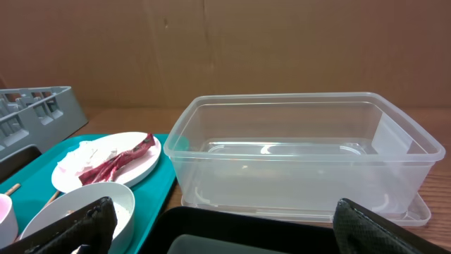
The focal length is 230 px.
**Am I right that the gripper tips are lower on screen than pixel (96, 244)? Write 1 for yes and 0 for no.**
0

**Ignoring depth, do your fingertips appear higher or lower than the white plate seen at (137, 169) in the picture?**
lower

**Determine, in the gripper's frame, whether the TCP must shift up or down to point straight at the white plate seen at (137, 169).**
down

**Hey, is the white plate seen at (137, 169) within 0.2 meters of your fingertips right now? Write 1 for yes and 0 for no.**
0

